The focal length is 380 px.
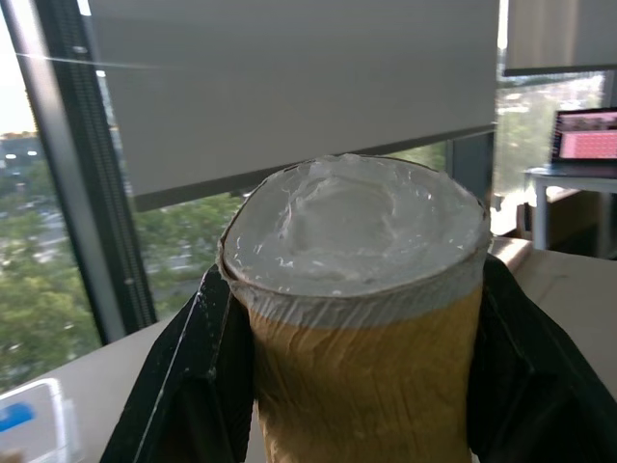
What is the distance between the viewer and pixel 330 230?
72 millimetres

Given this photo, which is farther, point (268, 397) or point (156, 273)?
point (156, 273)

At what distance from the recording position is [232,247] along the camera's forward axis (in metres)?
0.072

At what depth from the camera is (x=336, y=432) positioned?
6.7cm

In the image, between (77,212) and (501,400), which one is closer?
(501,400)

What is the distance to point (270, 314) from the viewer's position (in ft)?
0.209

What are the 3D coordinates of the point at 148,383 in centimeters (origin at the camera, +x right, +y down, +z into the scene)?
(-2.6, 2.4, 6.1)

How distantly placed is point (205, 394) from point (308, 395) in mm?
17

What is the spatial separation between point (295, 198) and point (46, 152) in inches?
29.41

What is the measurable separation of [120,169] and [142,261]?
19.3 cm

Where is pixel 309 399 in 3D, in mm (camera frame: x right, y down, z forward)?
(0, 29, 66)

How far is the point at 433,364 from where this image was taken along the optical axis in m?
0.062

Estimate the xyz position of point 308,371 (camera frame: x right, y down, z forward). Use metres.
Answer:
(0.000, 0.023, 0.064)

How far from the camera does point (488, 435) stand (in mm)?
67

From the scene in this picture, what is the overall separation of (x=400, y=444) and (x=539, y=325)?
31 mm

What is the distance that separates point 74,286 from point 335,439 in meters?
0.858

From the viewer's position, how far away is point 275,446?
7.6cm

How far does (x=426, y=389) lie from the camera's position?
6.4 cm

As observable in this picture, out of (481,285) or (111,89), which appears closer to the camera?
(481,285)

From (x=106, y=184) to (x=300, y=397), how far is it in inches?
28.52

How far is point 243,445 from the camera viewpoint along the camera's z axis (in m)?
0.073
